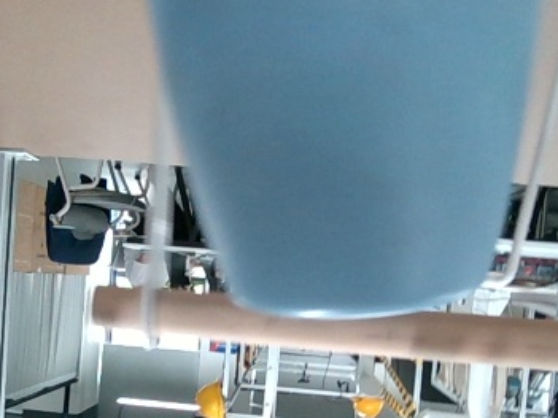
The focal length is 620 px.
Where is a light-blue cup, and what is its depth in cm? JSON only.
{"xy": [344, 50], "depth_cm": 9.8}
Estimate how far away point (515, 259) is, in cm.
32.1
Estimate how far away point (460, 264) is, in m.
0.12
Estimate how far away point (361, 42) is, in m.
0.10
